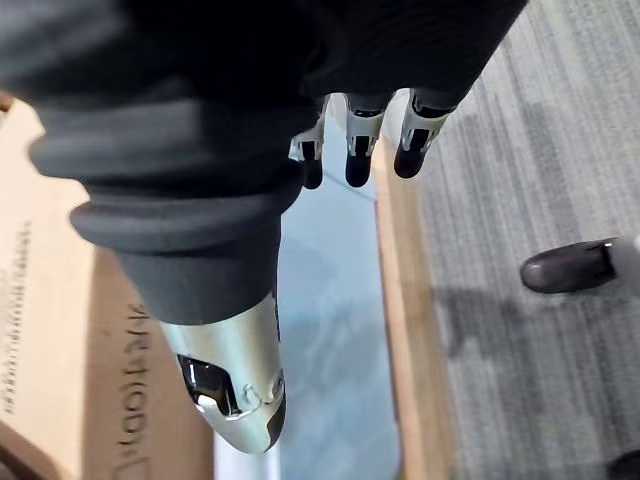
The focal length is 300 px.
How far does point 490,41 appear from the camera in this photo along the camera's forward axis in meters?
0.061

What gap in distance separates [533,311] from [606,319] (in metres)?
0.091

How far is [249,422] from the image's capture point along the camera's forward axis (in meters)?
0.082

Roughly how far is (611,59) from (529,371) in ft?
1.745

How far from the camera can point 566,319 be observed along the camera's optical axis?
0.473 metres

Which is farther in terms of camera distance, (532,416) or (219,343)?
(532,416)

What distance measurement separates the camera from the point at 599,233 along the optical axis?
46.9 cm

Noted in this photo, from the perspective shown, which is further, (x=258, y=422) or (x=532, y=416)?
(x=532, y=416)

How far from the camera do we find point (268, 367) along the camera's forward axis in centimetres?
7.8

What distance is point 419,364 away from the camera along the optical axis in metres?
0.426

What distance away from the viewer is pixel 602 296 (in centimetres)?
45.5

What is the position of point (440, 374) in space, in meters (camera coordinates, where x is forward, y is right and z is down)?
(0.518, 0.216, 0.208)

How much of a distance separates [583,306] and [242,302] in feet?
1.944

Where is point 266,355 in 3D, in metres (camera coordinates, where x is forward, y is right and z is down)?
(0.075, -0.012, 0.026)

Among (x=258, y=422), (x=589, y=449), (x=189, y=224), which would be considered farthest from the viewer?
(x=589, y=449)

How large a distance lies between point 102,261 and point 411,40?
12.7 centimetres

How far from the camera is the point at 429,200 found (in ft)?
1.988

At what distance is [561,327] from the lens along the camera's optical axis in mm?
475

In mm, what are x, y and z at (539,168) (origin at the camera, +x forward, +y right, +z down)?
(523, 388, -144)

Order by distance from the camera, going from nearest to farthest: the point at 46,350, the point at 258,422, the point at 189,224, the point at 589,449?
the point at 189,224 < the point at 258,422 < the point at 46,350 < the point at 589,449

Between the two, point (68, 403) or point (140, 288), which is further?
point (68, 403)

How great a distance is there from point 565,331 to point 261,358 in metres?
0.574

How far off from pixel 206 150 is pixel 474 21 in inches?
2.06
